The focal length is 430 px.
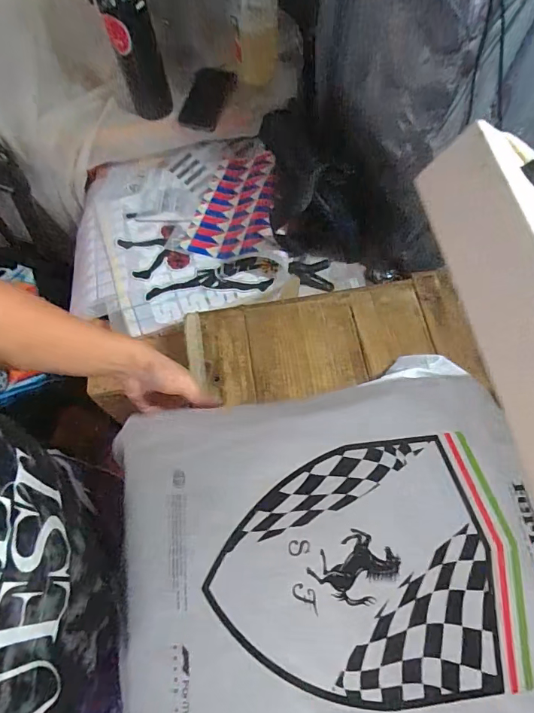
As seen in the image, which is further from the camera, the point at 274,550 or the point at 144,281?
the point at 144,281

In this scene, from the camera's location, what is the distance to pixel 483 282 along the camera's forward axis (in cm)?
19.2

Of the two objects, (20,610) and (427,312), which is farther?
(427,312)

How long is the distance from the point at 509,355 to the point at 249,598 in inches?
15.60

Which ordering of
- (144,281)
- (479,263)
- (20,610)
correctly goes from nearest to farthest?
(479,263)
(20,610)
(144,281)

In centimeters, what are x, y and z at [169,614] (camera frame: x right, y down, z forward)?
(-9.8, 26.9, 44.9)

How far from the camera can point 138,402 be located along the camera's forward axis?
1.967 feet

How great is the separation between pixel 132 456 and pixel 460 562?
388 millimetres

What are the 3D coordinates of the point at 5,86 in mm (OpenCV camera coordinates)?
(-537, -560, 981)

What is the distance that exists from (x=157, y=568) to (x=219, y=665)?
0.376 ft

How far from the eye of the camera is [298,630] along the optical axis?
0.433m

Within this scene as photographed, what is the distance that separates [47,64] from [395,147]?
0.753 meters

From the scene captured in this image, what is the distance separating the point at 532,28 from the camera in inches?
19.19

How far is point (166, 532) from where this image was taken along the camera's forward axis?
1.587 ft

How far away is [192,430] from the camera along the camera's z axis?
0.533 metres

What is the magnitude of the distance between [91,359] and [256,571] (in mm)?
312

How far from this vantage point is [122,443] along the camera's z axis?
0.528 m

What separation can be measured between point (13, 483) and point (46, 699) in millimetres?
156

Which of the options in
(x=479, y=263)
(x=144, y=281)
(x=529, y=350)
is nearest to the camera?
(x=529, y=350)

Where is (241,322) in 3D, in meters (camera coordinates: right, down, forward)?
(-0.040, -0.058, 0.785)

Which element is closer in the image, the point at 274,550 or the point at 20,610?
the point at 20,610

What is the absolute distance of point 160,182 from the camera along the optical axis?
42.37 inches

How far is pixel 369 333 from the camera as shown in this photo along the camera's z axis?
749mm
